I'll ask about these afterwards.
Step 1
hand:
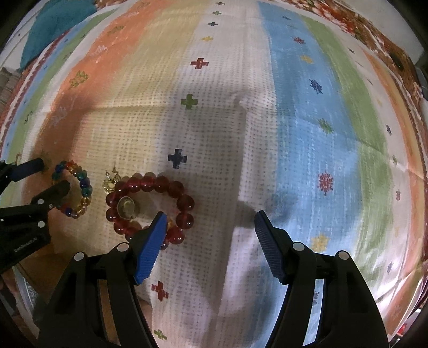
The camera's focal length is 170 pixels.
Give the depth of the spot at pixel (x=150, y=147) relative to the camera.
13.4 centimeters

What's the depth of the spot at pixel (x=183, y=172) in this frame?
12.9 centimeters

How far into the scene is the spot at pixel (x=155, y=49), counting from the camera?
16.2 centimeters

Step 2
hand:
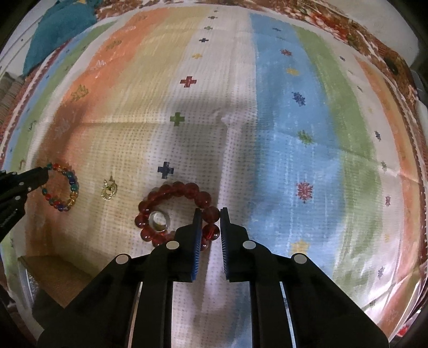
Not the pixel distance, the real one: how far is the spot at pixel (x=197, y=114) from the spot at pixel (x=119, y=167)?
9.9 centimeters

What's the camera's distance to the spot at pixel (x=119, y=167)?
15.0 centimeters

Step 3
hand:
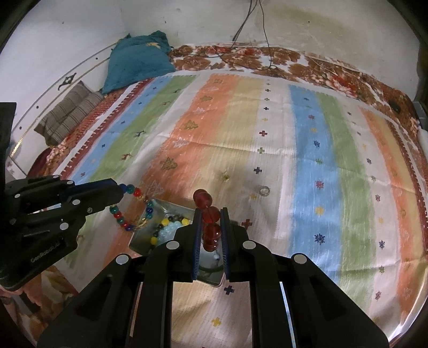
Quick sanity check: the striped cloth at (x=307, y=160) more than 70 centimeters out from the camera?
No

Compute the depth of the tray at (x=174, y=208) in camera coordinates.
25.1 centimeters

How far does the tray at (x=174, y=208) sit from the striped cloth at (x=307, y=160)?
29.3 centimeters

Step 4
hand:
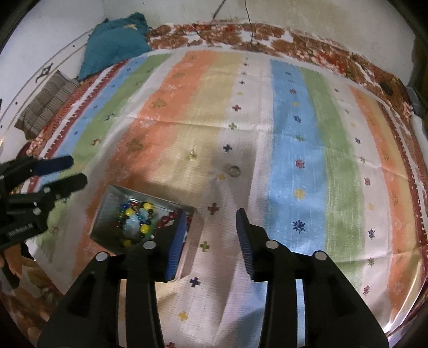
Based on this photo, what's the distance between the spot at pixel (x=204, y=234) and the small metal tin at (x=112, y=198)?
14.9 centimeters

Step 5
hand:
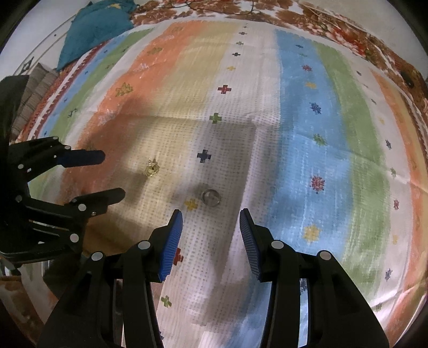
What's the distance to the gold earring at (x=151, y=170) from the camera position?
19.0 centimeters

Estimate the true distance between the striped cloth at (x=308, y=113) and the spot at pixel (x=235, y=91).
11.1 centimeters

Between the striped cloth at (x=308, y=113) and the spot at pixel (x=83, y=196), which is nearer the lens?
The spot at pixel (x=83, y=196)

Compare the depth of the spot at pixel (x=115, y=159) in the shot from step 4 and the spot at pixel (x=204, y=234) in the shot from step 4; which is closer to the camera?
The spot at pixel (x=204, y=234) in the shot from step 4

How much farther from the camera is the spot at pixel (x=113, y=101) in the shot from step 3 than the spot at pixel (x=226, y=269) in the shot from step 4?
39.8 centimeters

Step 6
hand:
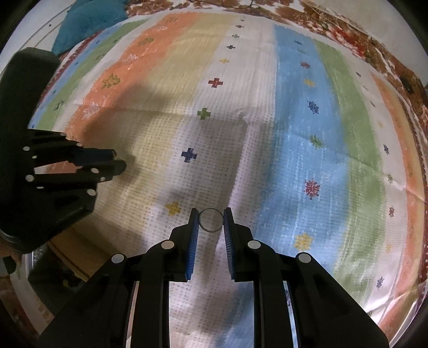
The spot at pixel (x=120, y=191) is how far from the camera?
16.1 centimeters

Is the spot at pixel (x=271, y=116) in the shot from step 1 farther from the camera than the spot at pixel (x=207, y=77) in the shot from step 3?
No

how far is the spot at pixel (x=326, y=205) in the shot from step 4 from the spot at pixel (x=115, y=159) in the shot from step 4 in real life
41.4 centimeters

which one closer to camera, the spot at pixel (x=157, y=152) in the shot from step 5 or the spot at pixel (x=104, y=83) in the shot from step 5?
The spot at pixel (x=157, y=152) in the shot from step 5

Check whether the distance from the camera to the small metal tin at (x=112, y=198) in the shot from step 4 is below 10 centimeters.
No

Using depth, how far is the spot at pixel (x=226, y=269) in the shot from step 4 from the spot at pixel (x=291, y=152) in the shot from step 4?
23.2 centimeters

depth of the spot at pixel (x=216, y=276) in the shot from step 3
22.1 centimeters

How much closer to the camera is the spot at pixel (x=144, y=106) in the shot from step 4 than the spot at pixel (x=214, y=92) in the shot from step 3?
14.4 centimeters

